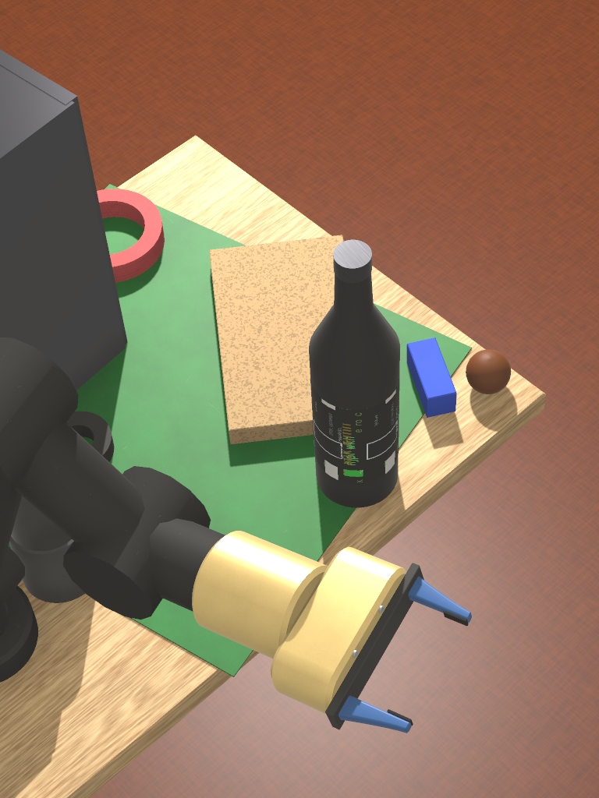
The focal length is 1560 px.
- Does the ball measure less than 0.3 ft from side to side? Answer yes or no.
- Yes.
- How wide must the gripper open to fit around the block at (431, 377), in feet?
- 0.1 ft.
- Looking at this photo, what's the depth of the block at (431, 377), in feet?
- 4.8 ft.
